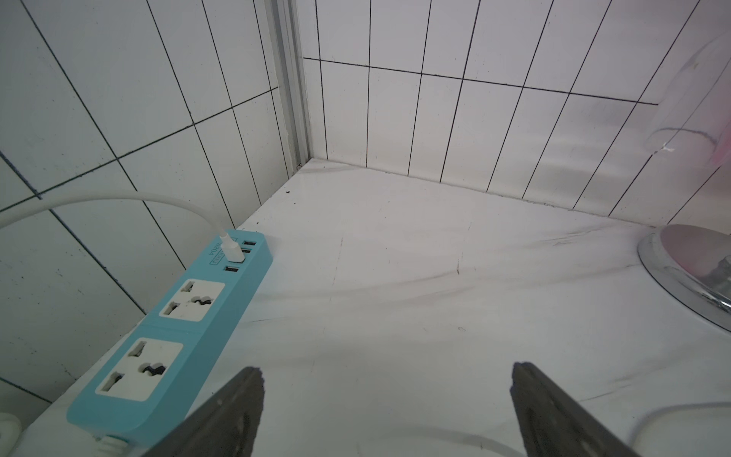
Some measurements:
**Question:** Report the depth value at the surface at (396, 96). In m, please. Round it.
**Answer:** 0.39 metres

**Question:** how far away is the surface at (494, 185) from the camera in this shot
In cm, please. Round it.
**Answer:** 42 centimetres

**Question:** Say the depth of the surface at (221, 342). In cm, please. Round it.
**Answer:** 20 centimetres

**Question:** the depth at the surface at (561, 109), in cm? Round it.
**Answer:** 35 centimetres

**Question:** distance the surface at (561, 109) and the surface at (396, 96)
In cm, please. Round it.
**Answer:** 23 centimetres

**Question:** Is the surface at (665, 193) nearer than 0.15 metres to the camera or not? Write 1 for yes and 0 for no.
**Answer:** 0

